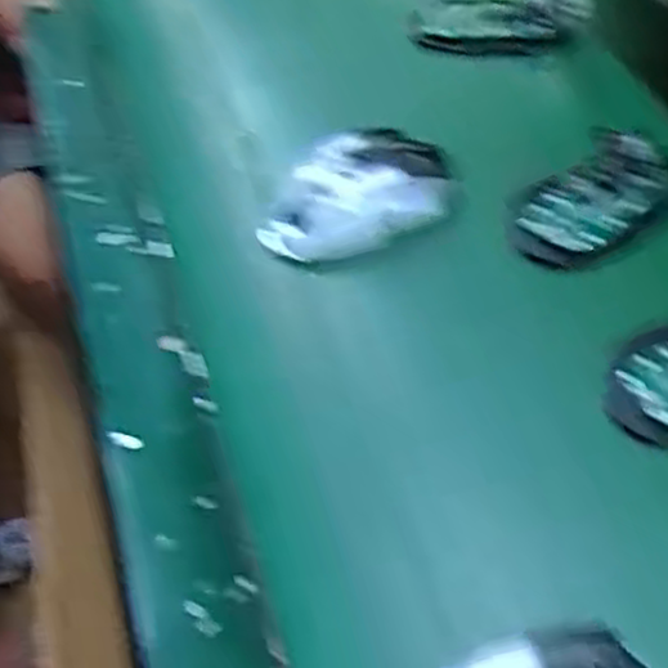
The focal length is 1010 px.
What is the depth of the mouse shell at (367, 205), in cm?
59.2
